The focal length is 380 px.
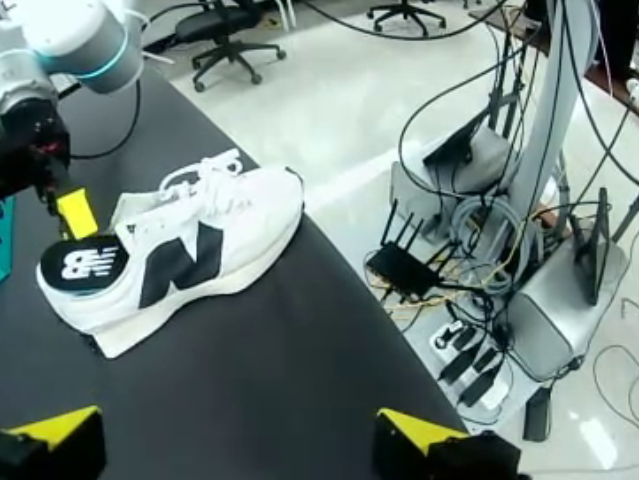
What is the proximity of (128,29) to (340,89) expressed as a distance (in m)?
1.833

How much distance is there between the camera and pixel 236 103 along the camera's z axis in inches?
82.00

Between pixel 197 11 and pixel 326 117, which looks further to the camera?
pixel 197 11

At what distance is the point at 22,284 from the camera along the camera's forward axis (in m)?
0.407

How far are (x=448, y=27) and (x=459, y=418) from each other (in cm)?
323.0

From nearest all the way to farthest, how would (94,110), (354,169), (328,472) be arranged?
(328,472) < (94,110) < (354,169)

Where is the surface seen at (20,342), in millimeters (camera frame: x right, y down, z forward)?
(-374, 124, 347)

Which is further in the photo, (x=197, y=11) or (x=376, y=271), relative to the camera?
(x=197, y=11)

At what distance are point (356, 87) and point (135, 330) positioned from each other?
80.93 inches

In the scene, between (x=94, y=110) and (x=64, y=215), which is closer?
(x=64, y=215)

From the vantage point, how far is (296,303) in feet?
1.196

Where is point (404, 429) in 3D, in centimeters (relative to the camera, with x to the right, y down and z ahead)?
(2.6, 5.2, 9.4)

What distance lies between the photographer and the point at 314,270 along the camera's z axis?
388 millimetres

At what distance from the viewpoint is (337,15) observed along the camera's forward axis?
9.698 ft

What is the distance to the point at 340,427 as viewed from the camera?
0.945ft

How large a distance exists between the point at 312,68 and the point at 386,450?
8.185ft

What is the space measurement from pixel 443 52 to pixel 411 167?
1.863 meters

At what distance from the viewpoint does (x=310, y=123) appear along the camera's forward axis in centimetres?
188.5

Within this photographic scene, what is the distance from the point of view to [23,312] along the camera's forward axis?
0.375 m

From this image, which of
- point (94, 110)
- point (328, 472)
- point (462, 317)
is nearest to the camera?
point (328, 472)

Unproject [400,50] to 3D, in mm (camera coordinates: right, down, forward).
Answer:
(645, -1351, 2404)

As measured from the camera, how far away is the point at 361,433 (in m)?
0.284

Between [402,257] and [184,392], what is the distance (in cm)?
92.1
